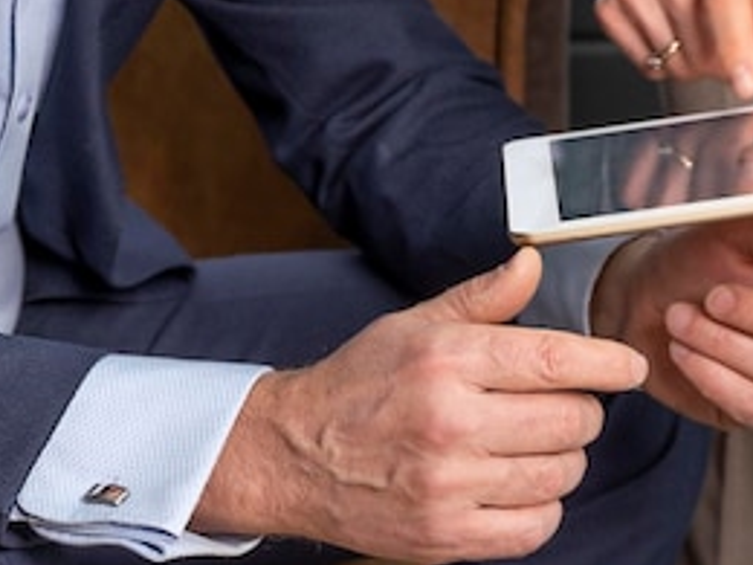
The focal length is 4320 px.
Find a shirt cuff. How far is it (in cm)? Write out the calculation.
Pixel: (137, 456)
Edges: (53, 540), (259, 366)
Span in pixels = √((259 − 53)² + (540 − 366)²) = 270 px
Actual span ≈ 10.6 cm
Depth = focal length × actual span / span in pixels = 4320 × 10.6 / 270 = 169.6 cm
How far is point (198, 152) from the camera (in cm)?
229.7
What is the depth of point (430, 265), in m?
2.051
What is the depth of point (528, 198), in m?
1.713
